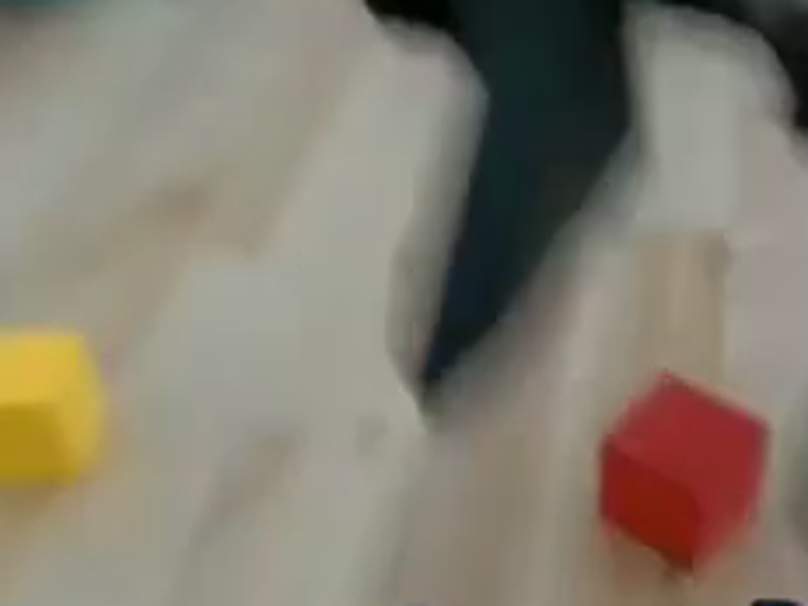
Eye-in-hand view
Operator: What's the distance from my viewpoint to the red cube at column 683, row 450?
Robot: That's 10.5 inches.
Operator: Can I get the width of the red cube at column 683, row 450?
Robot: Just about 1.6 inches.
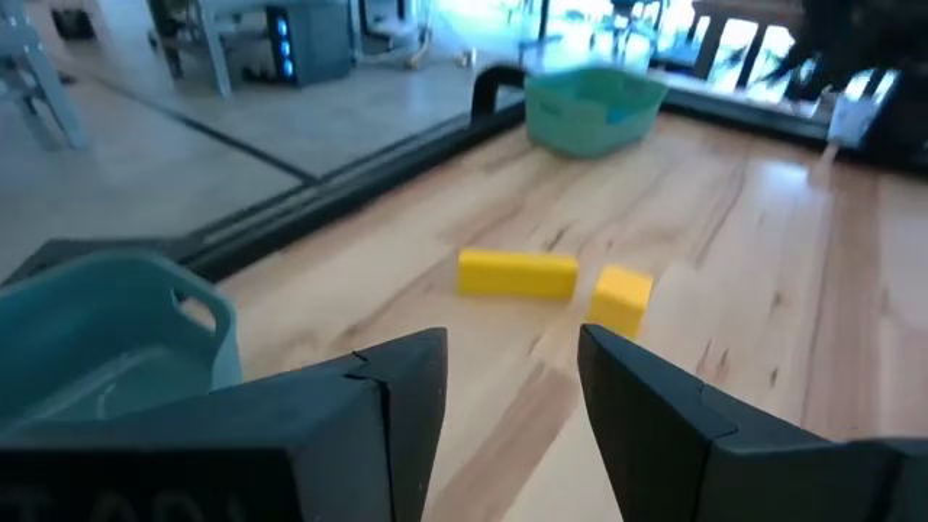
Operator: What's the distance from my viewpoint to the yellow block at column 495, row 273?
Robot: That's 11.7 inches.
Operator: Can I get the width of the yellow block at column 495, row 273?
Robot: Just about 1.1 inches.
